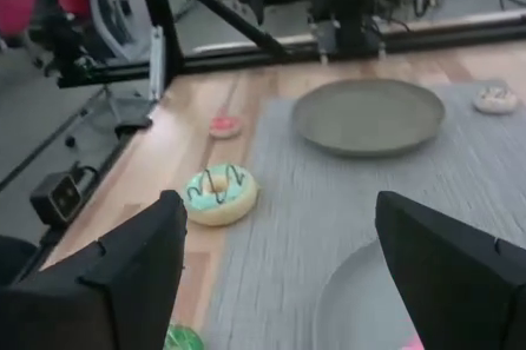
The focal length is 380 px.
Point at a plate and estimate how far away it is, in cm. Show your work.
Location: (370, 118)
Endpoints: (293, 117), (444, 117)
Size in pixels = 444 - 293 = 151 px
Actual size ~ 19.0 cm
Depth = focal length * actual size / size in pixels = 380 * 19.0 / 151 = 47.8 cm
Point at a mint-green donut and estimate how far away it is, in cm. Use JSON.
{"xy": [203, 200], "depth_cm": 39.8}
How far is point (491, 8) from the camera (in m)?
3.13
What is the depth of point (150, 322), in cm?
7.8
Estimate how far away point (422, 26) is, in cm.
77.9
